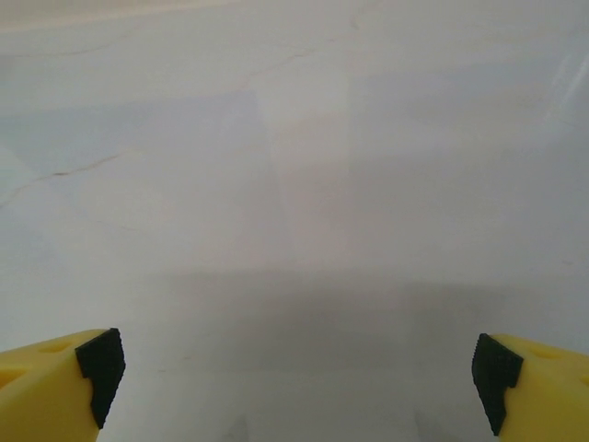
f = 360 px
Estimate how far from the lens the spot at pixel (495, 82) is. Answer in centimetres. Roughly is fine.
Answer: Roughly 24 cm from the viewpoint.
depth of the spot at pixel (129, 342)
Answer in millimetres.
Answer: I'd estimate 161 mm.
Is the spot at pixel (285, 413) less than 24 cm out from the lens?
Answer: yes
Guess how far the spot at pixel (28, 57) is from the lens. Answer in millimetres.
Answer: It's roughly 348 mm from the lens.
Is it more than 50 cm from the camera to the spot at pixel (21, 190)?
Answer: no
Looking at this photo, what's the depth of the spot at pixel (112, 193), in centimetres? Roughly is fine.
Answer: That's 22 cm.
